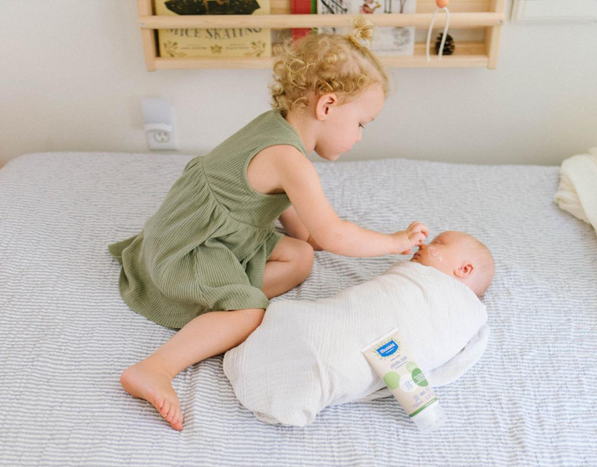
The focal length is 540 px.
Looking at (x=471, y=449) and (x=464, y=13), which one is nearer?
(x=471, y=449)

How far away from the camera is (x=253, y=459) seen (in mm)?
807

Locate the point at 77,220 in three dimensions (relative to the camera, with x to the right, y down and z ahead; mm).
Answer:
(-537, -33, 1318)

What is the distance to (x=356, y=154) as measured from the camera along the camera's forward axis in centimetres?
166

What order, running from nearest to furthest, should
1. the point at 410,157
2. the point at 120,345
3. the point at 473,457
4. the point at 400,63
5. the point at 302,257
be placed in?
the point at 473,457 < the point at 120,345 < the point at 302,257 < the point at 400,63 < the point at 410,157

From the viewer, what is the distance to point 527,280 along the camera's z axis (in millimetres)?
1156

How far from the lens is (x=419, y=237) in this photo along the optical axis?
109 centimetres

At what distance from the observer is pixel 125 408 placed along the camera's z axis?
88 cm

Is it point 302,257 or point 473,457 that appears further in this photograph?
point 302,257

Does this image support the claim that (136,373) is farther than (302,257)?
No

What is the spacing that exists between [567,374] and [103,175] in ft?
3.95

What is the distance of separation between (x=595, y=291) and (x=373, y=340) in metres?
0.55

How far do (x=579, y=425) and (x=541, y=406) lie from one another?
2.3 inches

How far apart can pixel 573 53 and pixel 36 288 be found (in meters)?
1.47

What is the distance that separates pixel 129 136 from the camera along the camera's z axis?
167 centimetres

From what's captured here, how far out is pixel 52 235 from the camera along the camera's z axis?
1.26 meters

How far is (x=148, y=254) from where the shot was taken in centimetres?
108

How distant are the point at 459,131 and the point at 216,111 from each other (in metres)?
0.73

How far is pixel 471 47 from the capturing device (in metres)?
1.46

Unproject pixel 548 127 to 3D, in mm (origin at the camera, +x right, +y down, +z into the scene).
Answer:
(733, -311, 1586)

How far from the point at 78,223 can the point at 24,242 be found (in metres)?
0.13

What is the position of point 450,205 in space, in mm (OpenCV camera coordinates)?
(388, -71, 1378)

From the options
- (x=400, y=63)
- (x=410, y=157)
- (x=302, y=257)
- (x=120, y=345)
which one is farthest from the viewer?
(x=410, y=157)
